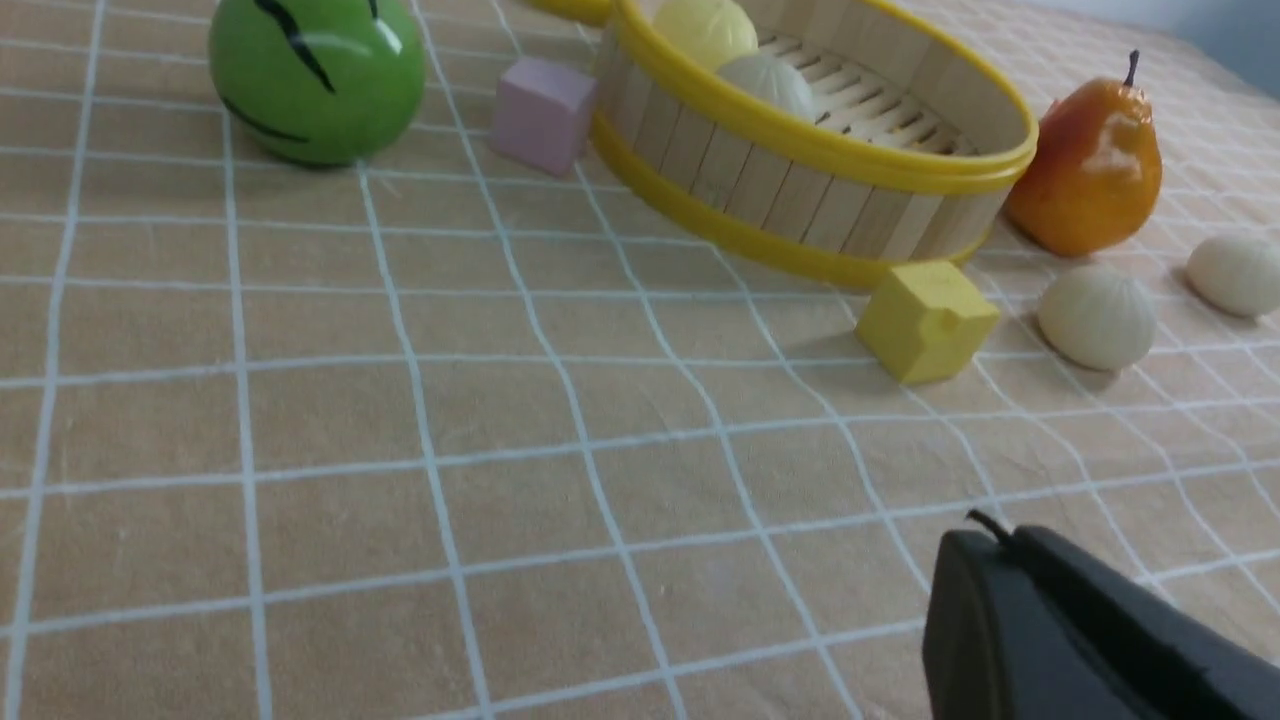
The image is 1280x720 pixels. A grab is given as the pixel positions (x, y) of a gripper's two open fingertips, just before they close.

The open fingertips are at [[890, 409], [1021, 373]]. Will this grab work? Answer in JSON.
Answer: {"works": false, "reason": "slips"}

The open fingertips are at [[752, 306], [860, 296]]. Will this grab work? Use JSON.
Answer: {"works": false, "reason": "finger_hits_object"}

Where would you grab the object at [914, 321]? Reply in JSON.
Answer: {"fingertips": [[868, 368], [987, 345]]}

